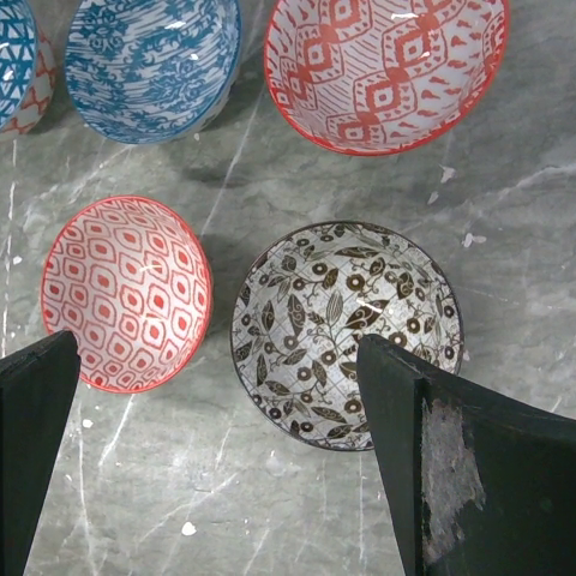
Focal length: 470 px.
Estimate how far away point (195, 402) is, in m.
0.326
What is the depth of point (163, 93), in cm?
32.6
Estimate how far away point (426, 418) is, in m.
0.099
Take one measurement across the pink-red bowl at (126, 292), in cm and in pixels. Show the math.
True size ≈ 11.5 cm
Opposite edges: (74, 217), (181, 367)
Size in pixels = √((181 − 74)² + (367 − 217)²) = 184 px
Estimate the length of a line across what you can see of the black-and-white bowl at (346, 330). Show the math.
True size ≈ 11.7 cm
Opposite edges: (256, 405), (426, 253)
Size in pixels = √((426 − 256)² + (405 − 253)²) = 228 px
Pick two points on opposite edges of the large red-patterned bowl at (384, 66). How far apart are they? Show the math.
True size ≈ 11.0 cm
Opposite edges: (267, 78), (493, 78)
Size in pixels = 493 − 267 = 226 px
